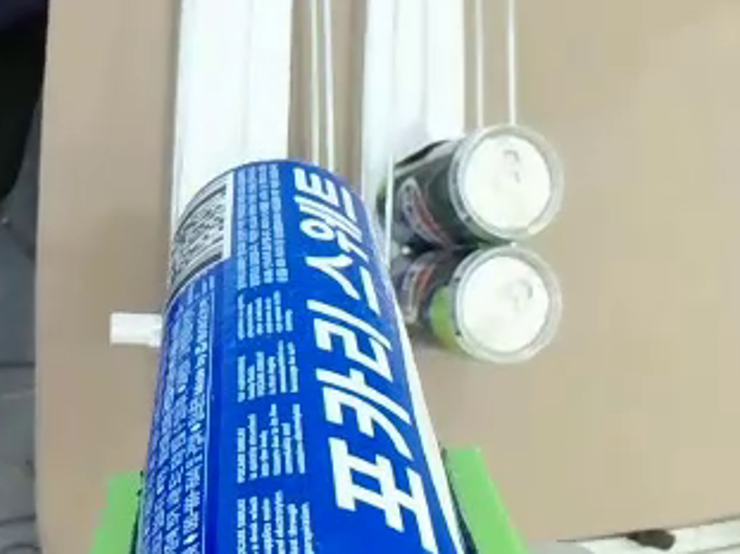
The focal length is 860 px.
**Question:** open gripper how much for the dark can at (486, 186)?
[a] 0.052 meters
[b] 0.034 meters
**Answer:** [a] 0.052 meters

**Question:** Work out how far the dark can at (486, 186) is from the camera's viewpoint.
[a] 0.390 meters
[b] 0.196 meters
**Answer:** [a] 0.390 meters

